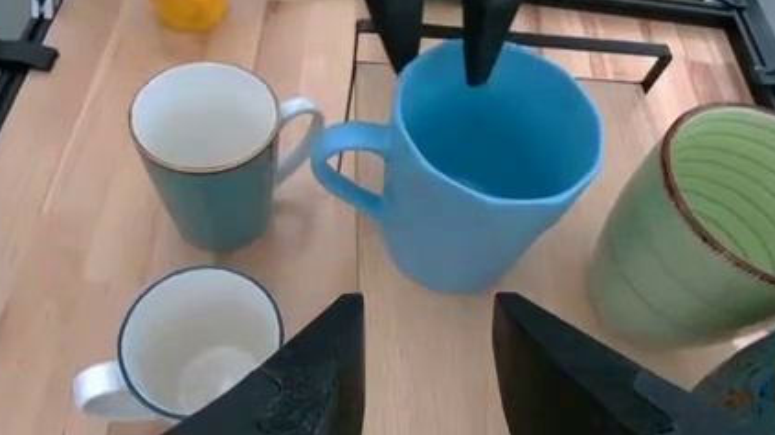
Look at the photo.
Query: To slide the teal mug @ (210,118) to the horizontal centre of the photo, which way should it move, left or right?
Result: Right
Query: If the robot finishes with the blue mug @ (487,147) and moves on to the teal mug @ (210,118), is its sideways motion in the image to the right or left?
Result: Left
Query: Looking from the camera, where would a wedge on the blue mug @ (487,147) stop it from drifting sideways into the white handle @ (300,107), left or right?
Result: Left
